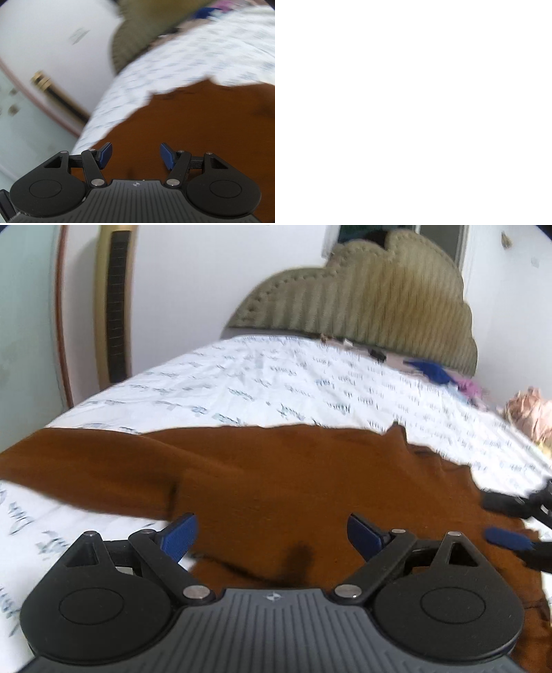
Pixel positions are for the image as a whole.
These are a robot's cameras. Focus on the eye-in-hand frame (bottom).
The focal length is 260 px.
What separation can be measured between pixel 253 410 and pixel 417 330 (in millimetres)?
1490

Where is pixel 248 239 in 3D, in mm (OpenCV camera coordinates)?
(-93, -860, 763)

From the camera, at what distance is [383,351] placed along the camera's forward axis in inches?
47.84

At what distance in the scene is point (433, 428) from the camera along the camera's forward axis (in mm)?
413

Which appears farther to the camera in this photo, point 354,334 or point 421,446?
point 354,334

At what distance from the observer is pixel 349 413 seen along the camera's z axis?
35.9cm

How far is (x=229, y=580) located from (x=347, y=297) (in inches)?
48.64

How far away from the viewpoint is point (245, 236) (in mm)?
751

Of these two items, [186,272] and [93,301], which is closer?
[93,301]

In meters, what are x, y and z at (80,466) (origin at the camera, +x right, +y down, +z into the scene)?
(-0.161, 0.008, 0.175)

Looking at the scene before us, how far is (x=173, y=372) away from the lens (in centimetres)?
39.9

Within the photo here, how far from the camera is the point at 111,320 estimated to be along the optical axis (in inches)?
24.15

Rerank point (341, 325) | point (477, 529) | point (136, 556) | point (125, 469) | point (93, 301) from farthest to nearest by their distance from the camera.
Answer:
point (341, 325) → point (93, 301) → point (477, 529) → point (125, 469) → point (136, 556)

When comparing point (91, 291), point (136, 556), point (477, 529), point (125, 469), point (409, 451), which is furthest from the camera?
point (91, 291)

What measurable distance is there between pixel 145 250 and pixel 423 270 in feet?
4.623

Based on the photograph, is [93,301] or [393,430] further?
[93,301]

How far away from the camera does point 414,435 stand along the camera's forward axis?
372 mm

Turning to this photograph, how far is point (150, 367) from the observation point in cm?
95.1

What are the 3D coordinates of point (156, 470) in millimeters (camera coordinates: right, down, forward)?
(-87, 12, 185)

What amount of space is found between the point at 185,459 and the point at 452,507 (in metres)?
0.288

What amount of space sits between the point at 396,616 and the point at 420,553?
4.5cm

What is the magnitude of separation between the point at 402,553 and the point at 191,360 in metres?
0.477

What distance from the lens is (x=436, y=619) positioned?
1.70 inches
